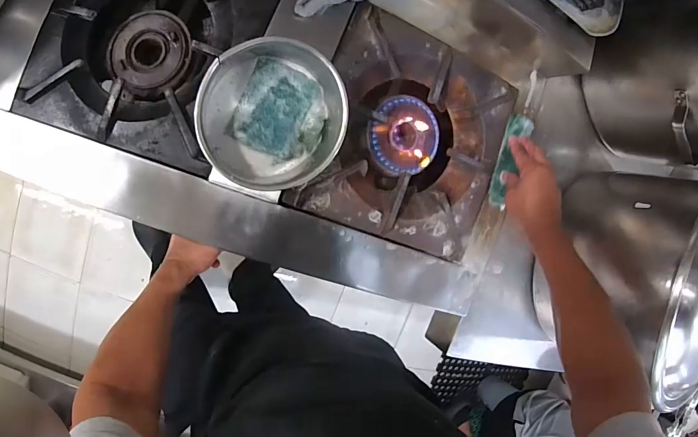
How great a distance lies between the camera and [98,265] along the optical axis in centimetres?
112.1

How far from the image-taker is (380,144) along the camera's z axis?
23.74 inches

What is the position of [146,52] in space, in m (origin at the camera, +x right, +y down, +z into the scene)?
(-0.284, -0.232, 0.485)

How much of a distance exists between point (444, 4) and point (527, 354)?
0.669 meters

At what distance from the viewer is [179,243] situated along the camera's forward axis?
576 millimetres

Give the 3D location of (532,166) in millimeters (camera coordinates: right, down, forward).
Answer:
(266, -76, 547)

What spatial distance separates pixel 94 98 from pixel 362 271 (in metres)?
0.435

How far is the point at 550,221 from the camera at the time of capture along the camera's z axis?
20.11 inches

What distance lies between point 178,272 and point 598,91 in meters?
0.776

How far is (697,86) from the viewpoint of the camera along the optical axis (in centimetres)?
41.9

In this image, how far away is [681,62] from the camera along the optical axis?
1.414 feet

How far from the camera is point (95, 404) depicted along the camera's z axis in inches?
11.73

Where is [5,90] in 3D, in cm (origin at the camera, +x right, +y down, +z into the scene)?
(-45.8, -17.0, 37.7)

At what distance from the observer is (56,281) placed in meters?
1.082

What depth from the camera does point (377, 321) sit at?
1.439 meters
